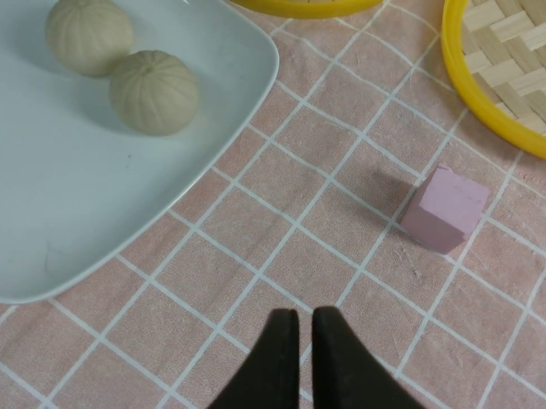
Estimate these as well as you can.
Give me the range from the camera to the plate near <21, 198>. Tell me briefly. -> Estimated at 30.5cm.
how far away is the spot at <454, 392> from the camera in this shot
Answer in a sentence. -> I'd estimate 29.0cm.
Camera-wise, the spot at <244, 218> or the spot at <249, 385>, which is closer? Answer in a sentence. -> The spot at <249, 385> is in front.
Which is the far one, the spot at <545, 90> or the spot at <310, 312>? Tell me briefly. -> Farther: the spot at <545, 90>
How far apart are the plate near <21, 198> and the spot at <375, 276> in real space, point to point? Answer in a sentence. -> They're about 21.5cm apart.
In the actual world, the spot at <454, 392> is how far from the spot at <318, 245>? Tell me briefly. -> Close to 11.4cm.
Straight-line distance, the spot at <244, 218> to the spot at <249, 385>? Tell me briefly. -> About 24.0cm.
